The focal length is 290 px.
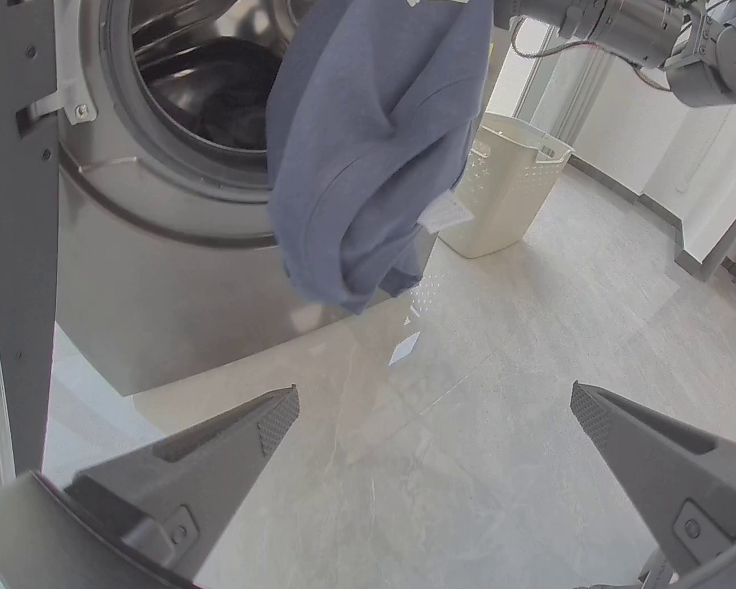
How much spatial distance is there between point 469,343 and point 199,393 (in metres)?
0.504

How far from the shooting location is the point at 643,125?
1.276 metres

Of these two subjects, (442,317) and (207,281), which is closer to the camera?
(207,281)

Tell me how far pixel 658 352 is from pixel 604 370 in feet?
0.969

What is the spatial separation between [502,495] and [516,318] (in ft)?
1.320

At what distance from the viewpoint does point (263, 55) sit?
38.9 cm

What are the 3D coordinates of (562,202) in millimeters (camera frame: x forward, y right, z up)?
(1239, 1005, 461)

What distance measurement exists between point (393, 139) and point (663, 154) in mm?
2548

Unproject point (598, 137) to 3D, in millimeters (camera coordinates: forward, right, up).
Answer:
(1591, 1777, 1193)

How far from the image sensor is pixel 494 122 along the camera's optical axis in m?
0.738

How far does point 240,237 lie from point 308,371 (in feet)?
0.882

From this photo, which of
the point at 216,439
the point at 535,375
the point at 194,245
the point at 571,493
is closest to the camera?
the point at 216,439

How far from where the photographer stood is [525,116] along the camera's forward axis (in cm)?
153.2

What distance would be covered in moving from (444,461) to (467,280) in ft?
1.444

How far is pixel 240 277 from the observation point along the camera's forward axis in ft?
1.182

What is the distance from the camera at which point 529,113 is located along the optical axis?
1.468 m

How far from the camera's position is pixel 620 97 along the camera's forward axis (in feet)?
4.261

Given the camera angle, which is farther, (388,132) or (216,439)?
(388,132)

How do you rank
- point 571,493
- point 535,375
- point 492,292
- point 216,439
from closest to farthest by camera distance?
point 216,439 → point 571,493 → point 535,375 → point 492,292

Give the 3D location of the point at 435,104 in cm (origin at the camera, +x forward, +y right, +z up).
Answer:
(14.2, 3.6, 10.9)

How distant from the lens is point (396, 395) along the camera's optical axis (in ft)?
1.632

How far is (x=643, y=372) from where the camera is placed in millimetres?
562

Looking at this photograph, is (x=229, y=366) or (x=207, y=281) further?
(x=229, y=366)
